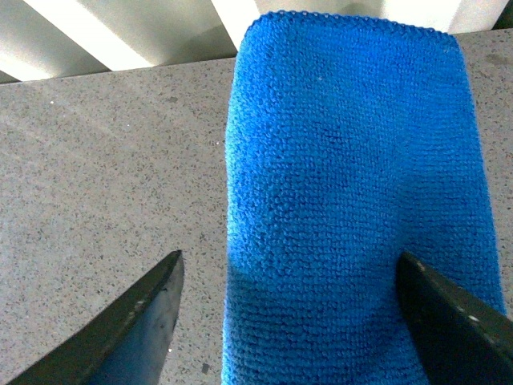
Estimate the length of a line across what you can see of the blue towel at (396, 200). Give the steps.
Actual size: about 8.5 cm
Edges: (228, 197), (489, 202)
Size in the image = sqrt((489 - 228)^2 + (202 - 197)^2) = 261 px
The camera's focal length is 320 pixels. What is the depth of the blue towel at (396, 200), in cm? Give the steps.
Distance = focal length * actual size / size in the image = 320 * 8.5 / 261 = 10.4 cm
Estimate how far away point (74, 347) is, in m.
0.061
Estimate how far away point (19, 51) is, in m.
0.359
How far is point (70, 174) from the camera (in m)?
0.346
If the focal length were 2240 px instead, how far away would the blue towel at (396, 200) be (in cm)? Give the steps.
Distance = focal length * actual size / size in the image = 2240 * 8.5 / 261 = 73.0 cm
